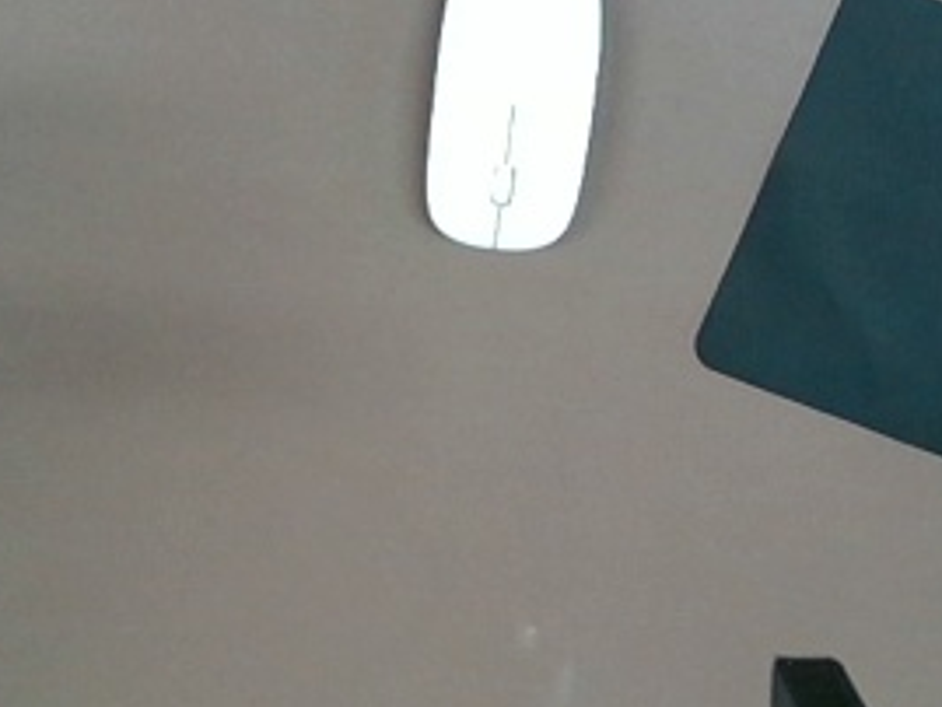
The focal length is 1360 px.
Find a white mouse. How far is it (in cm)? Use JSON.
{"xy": [516, 57], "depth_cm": 48.9}
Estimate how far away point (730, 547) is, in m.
0.54
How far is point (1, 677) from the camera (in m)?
0.55
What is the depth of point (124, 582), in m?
0.54
